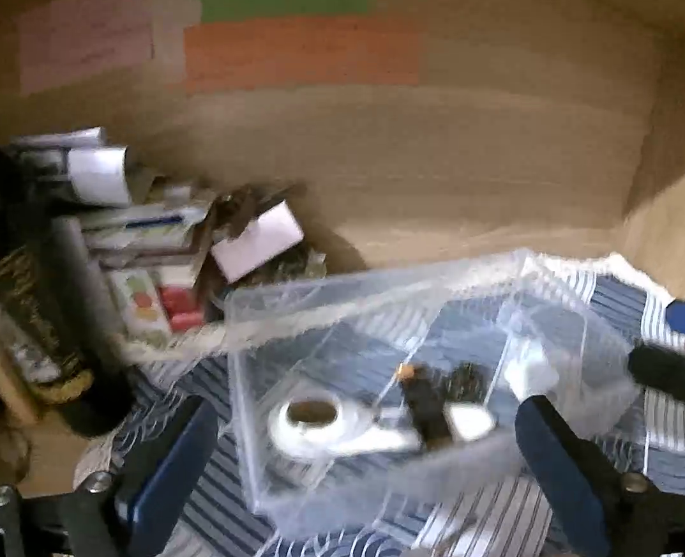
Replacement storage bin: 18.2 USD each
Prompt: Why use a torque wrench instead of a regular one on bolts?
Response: It lets you tighten a bolt to a set torque so you don't over- or under-tighten it.

Prompt: Depth to the white tape roll at (x=311, y=419), please.
Response: Its depth is about 225 mm.

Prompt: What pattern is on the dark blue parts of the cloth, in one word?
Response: Stripes

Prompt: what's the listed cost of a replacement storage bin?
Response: A replacement storage bin costs 18.2 USD.

Prompt: Estimate the camera's range to the shelf back wall at (x=431, y=147).
Response: The camera is 358 mm from the shelf back wall at (x=431, y=147).

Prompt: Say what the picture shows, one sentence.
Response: A gripper's view of a see-through container with small objects in it, in a wooden nook beside a bottle and some stacked clutter.

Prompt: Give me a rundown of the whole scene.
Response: A clear plastic bin holding a few small items, including a white ring-shaped one, sits on a patterned blue and white cloth. A dark bottle and a pile of papers and small boxes are to the left, with a wood-grain panel behind carrying coloured paper notes. Two dark gripper fingers show at the bottom of the frame.

